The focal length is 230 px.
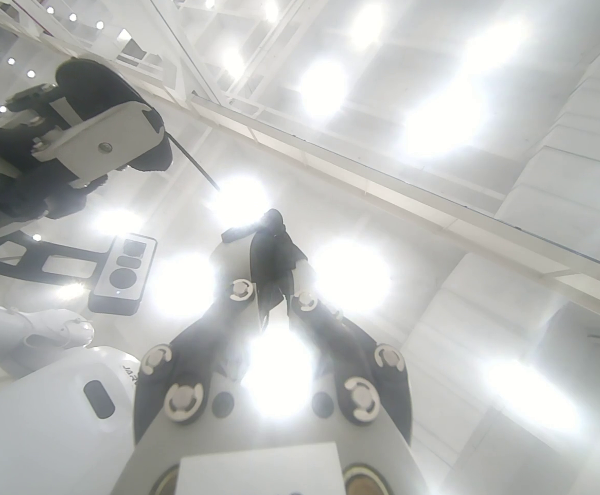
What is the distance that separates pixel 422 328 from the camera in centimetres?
223.2

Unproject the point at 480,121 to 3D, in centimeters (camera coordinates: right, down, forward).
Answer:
(197.4, -140.3, 271.5)

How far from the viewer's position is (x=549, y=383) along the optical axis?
1.585 metres

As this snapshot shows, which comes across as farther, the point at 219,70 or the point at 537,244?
the point at 219,70

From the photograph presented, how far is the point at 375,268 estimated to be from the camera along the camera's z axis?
272.8 centimetres

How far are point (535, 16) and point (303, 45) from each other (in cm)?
259.1

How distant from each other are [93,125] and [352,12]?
4682mm

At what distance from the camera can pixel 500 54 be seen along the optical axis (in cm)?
262.6

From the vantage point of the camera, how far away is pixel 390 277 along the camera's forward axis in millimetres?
2811

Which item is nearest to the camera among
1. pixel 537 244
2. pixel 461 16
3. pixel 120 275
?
pixel 120 275

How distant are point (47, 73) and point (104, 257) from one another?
7745 mm

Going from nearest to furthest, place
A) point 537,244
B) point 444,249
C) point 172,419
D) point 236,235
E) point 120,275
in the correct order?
point 172,419 → point 236,235 → point 120,275 → point 537,244 → point 444,249

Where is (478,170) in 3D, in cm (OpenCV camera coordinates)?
(189.2, -83.7, 264.7)

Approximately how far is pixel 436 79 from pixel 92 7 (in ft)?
21.322

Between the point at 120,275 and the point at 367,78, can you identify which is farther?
the point at 367,78

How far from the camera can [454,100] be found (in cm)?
265.7

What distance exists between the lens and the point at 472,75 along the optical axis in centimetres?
274.4

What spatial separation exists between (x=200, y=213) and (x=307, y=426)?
13.724ft

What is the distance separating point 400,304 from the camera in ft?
8.744

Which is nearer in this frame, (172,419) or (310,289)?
(172,419)

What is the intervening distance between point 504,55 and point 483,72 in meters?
0.195

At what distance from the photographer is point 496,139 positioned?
266.3 cm

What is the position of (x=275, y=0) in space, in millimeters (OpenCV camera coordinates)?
(-400, -3840, 3438)
